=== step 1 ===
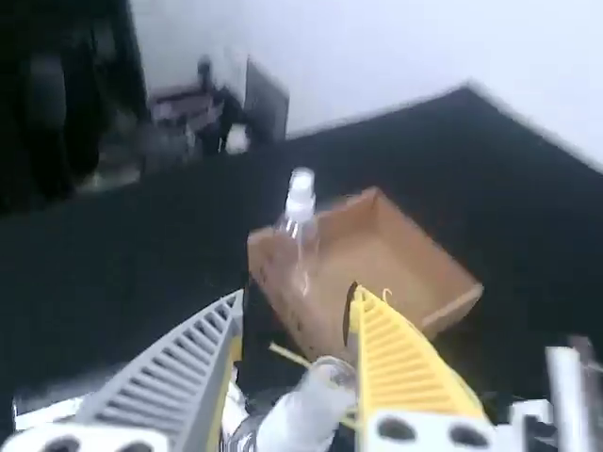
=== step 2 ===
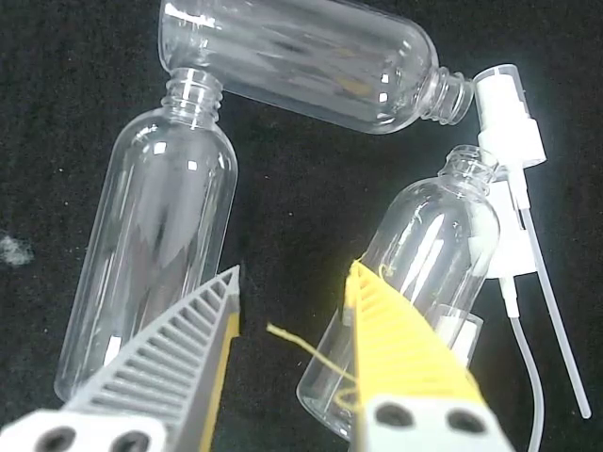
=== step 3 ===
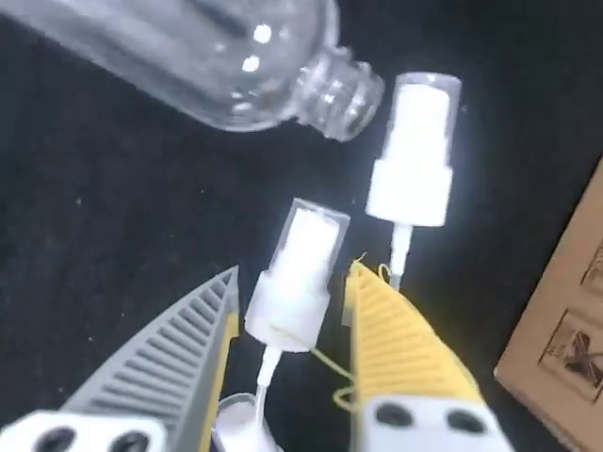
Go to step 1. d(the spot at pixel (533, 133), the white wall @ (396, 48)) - 365 millimetres.
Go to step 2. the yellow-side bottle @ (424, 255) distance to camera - 145 millimetres.
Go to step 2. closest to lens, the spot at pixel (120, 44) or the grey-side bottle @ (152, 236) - The grey-side bottle @ (152, 236).
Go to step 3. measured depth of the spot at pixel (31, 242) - 122 millimetres.
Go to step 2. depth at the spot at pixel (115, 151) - 144 millimetres.
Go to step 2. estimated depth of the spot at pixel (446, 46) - 188 millimetres.
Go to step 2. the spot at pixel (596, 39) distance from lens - 197 millimetres.
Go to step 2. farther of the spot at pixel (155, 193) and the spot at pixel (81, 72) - The spot at pixel (81, 72).
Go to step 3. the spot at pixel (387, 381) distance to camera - 88 millimetres.
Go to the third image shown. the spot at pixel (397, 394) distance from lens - 84 millimetres.
